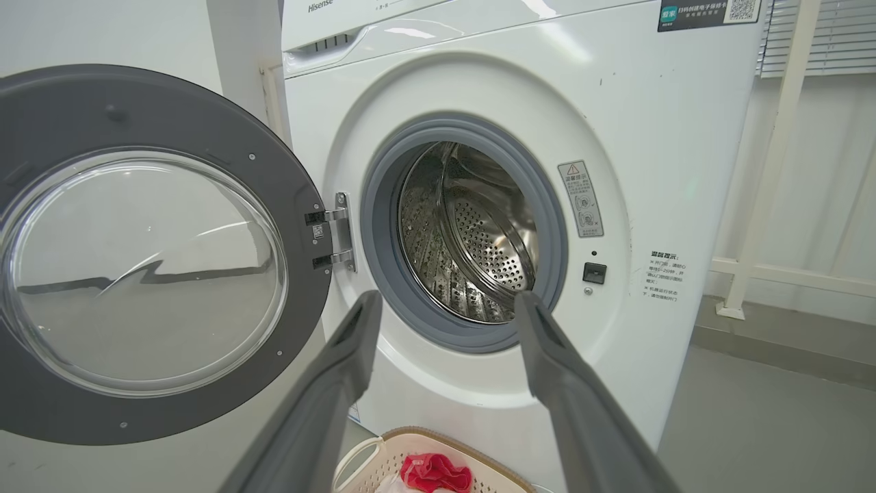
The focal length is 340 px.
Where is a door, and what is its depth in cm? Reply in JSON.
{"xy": [300, 172], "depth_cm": 50.4}
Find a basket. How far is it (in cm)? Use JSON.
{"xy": [410, 445], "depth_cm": 57.5}
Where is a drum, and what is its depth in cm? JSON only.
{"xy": [473, 233], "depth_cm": 72.3}
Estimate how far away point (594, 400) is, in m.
0.068
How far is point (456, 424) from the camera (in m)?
0.544
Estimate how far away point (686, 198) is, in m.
0.285
